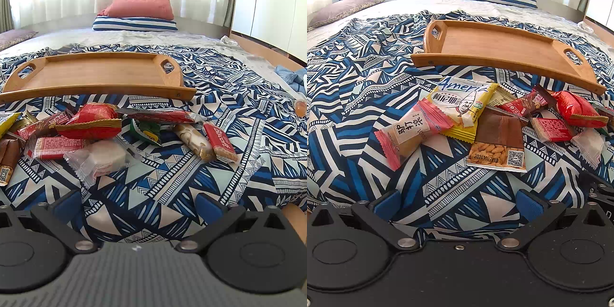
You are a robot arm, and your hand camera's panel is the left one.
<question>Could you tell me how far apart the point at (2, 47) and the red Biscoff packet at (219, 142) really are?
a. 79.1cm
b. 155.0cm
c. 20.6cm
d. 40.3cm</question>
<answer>b.</answer>
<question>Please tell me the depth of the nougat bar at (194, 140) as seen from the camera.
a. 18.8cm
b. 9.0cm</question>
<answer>a.</answer>
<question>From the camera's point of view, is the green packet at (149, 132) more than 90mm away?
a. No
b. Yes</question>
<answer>b.</answer>
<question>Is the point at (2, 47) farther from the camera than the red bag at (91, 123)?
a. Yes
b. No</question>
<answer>a.</answer>
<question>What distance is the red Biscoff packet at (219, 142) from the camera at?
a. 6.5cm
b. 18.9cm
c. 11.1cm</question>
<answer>b.</answer>
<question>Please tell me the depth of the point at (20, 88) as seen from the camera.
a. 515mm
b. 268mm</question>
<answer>b.</answer>
